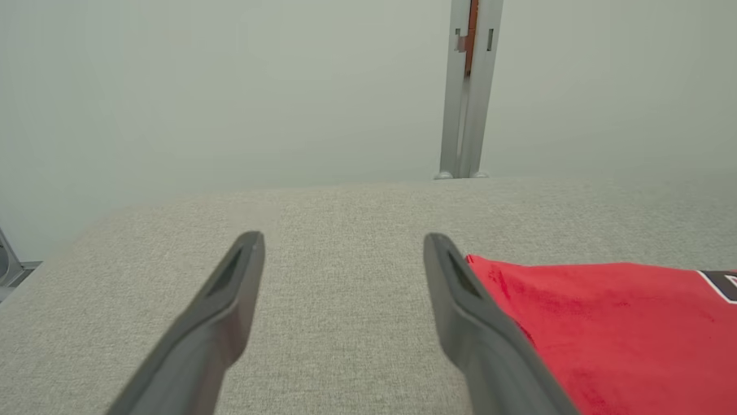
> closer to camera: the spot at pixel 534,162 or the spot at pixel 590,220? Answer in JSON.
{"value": "spot at pixel 590,220"}
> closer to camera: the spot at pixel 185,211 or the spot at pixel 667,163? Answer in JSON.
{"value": "spot at pixel 185,211"}
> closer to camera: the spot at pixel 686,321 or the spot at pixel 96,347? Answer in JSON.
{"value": "spot at pixel 686,321"}
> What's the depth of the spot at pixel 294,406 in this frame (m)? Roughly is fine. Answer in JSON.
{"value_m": 0.22}
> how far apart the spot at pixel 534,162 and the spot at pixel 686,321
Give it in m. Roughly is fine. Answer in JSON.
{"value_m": 0.63}
